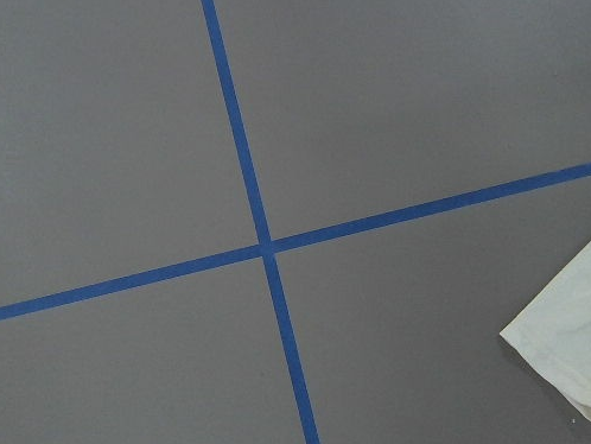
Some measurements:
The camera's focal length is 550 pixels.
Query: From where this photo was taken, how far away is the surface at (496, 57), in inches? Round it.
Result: 18 in
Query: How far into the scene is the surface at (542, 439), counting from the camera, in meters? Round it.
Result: 0.41 m
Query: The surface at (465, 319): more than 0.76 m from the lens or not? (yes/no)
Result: no
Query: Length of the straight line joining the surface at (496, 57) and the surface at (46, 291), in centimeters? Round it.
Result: 40 cm
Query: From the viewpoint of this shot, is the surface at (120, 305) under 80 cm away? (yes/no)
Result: yes
